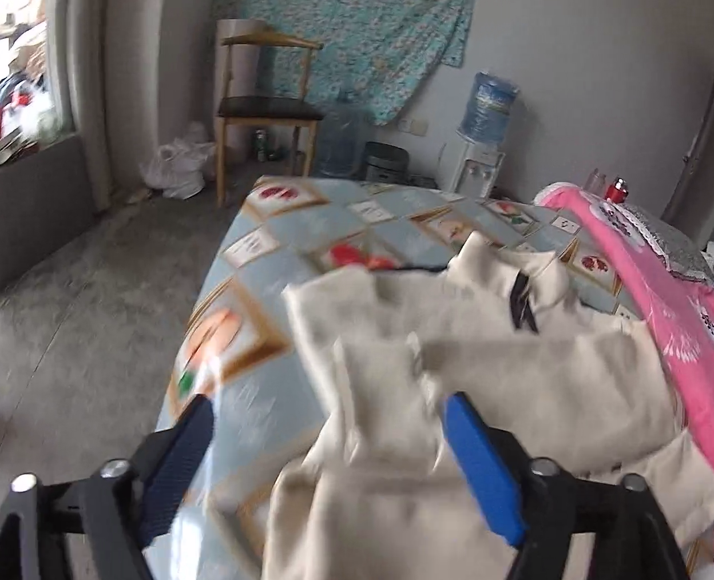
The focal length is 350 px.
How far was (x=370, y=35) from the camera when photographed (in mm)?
1520

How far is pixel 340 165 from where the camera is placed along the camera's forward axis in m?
1.82

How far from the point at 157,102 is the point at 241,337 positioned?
1.42 metres

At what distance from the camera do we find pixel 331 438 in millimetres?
230

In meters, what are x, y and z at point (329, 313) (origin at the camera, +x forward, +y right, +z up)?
(0.329, -0.025, -0.022)

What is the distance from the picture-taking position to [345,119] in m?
1.67

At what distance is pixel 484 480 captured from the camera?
78 millimetres

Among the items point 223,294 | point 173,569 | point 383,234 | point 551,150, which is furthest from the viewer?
point 551,150

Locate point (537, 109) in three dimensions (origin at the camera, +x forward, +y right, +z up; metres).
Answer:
(1.759, 1.128, 1.118)

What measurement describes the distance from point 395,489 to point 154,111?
1.61 metres

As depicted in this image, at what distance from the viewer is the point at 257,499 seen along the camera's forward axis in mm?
202

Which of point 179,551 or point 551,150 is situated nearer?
point 179,551

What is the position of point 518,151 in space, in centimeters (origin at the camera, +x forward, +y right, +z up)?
(195.1, 103.2, 88.1)

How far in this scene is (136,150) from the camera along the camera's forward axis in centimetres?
128.8

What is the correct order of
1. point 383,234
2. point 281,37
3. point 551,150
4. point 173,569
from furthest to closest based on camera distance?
point 551,150 → point 281,37 → point 383,234 → point 173,569

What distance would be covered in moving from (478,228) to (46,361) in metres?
1.09

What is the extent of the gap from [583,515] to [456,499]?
7.21 inches

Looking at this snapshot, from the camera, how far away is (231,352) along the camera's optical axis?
0.30 metres

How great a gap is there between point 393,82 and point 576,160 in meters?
1.34

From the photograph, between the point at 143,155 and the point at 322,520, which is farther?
the point at 143,155

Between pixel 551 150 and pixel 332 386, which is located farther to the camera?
pixel 551 150

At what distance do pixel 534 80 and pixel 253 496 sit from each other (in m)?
2.32

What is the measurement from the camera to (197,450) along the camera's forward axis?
0.284 feet
